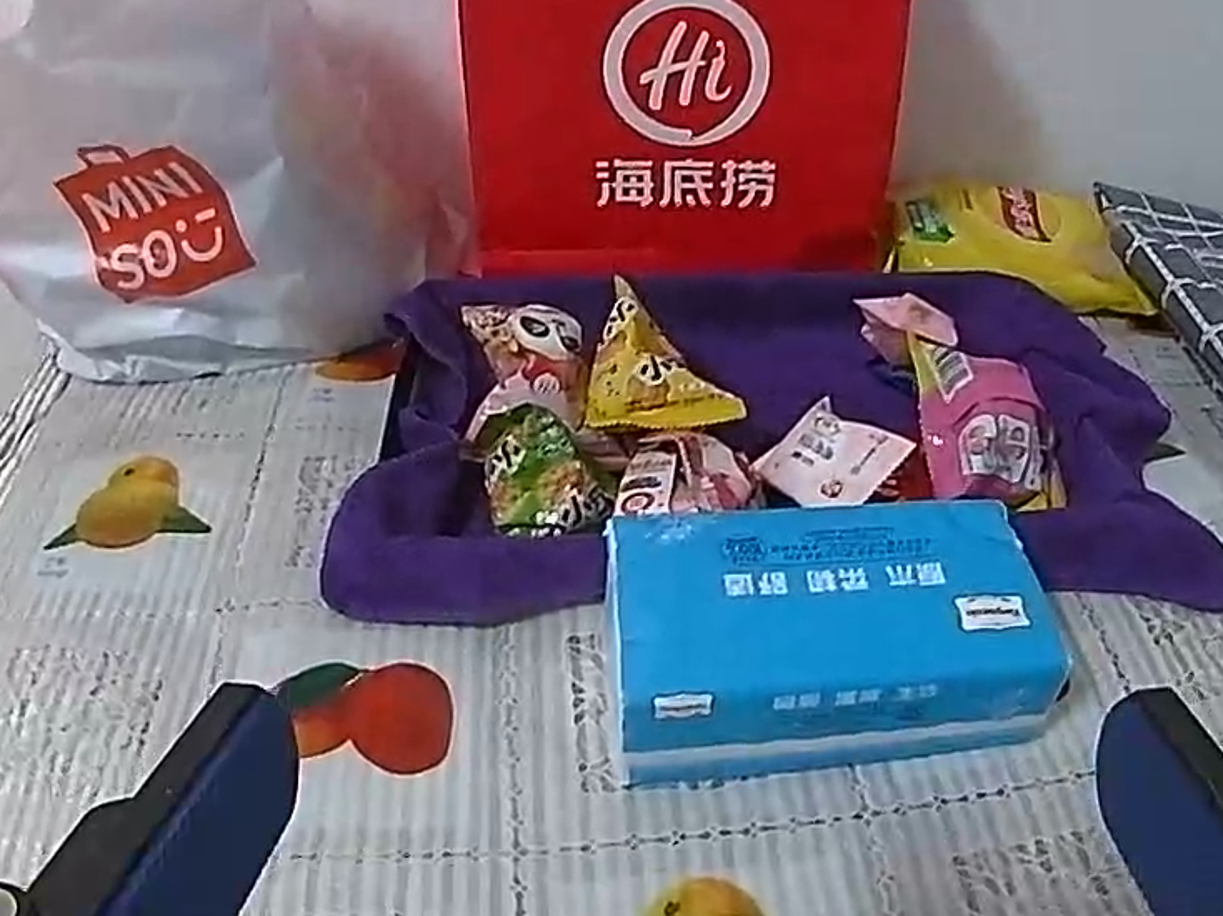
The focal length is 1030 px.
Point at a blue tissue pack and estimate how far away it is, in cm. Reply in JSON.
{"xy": [775, 640], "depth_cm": 32.8}
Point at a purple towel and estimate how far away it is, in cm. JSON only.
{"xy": [414, 550], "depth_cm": 38.5}
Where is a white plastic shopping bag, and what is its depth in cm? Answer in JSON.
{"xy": [145, 122], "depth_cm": 41.3}
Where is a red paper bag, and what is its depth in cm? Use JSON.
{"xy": [682, 9], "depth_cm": 47.8}
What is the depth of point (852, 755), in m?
0.347
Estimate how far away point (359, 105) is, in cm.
51.1
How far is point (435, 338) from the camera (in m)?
0.512
